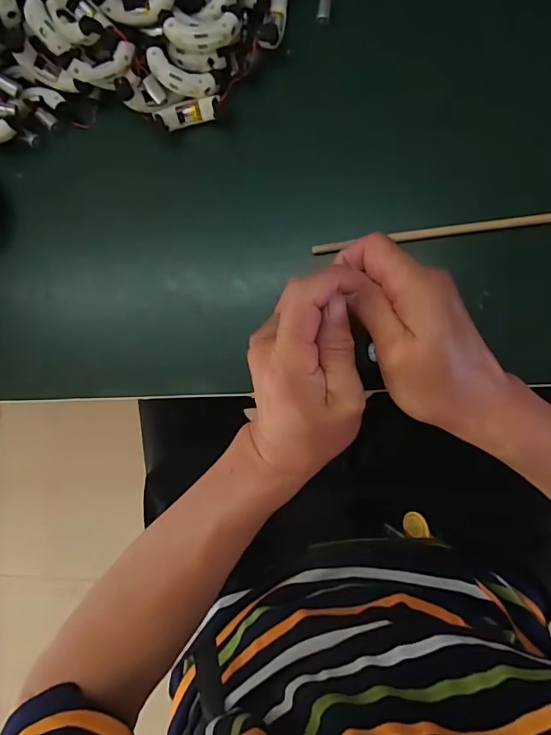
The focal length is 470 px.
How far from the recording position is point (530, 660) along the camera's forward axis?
311 millimetres

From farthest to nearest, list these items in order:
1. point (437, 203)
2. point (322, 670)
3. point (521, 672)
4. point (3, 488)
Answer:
point (3, 488), point (437, 203), point (322, 670), point (521, 672)

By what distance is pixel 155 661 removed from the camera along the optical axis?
1.021ft

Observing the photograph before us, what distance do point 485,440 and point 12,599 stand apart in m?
1.351

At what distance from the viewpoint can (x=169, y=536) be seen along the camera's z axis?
31.6cm

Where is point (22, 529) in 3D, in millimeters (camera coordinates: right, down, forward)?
(-659, 422, 1228)

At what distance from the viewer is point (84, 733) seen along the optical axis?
0.279 meters

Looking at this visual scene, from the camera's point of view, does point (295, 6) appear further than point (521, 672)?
Yes

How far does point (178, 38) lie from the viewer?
12.69 inches

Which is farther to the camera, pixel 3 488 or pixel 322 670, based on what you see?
pixel 3 488

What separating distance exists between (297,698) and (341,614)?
8.2cm

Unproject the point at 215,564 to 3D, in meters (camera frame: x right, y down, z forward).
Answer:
(-0.040, 0.130, 0.314)

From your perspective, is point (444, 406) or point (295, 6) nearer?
point (444, 406)

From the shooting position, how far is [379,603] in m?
0.389

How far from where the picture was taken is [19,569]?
1224 mm

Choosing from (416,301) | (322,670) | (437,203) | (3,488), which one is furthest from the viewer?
(3,488)

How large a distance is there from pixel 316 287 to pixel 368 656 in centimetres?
25.9

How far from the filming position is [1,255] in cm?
39.1

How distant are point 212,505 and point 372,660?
0.154 m

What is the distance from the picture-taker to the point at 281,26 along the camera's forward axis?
0.350 meters

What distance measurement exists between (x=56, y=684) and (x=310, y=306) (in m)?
0.291

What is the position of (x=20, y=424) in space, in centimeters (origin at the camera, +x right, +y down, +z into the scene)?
(-67.0, 14.9, 122.7)

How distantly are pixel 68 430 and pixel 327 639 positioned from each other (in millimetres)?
1137
